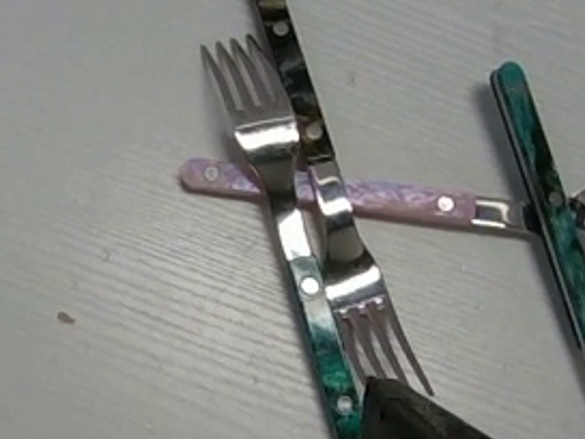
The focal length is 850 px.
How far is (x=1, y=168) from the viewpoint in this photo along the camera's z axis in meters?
0.327

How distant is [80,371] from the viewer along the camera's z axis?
1.021ft

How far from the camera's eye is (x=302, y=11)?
0.365 meters

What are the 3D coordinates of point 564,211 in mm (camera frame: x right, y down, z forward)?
(102, -2, 343)

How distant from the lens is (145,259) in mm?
327

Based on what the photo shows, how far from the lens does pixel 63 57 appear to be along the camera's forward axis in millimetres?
343

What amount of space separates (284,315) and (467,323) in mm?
71

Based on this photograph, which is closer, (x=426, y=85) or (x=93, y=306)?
(x=93, y=306)

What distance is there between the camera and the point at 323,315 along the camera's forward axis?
0.322 m

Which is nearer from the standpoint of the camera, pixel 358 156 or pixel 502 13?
pixel 358 156

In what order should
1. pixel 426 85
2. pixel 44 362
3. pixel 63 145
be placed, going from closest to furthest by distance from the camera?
1. pixel 44 362
2. pixel 63 145
3. pixel 426 85

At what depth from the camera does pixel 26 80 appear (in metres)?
0.338

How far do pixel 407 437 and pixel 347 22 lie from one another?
26.9cm

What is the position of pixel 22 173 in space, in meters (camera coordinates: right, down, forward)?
(-0.107, -0.019, 0.328)

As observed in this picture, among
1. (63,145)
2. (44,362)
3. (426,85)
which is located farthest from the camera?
(426,85)

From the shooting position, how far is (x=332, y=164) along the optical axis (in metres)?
0.338

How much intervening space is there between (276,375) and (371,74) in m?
0.130

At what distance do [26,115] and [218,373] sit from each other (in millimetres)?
129

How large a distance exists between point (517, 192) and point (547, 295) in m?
0.043

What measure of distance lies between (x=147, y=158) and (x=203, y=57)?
0.049 m

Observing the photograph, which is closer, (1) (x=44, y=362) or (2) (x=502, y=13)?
(1) (x=44, y=362)

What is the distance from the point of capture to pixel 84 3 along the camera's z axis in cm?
35.1

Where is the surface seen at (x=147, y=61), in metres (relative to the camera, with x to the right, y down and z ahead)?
(-0.060, -0.065, 0.349)
